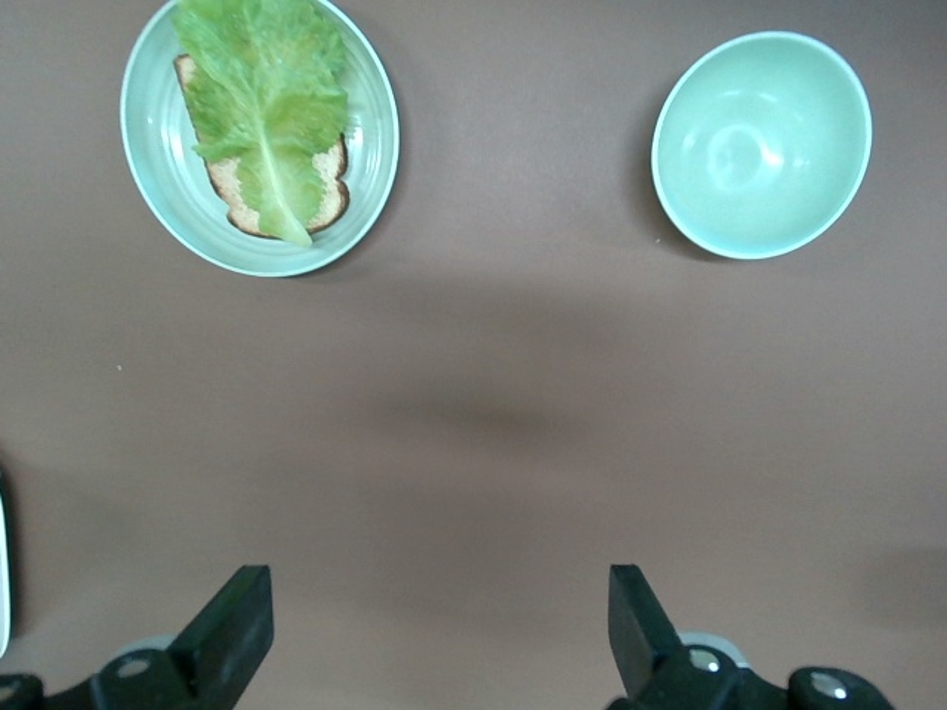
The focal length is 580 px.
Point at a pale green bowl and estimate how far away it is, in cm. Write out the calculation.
Position in the image: (761, 148)
Endpoints: (668, 97), (856, 191)
Size in pixels = sqrt((856 - 668)^2 + (191 - 97)^2) = 210 px
Physical size: about 13.3 cm
Depth = focal length * physical size / size in pixels = 580 * 13.3 / 210 = 36.7 cm
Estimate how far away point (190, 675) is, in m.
0.111
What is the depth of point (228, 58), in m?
0.377
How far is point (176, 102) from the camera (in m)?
0.409
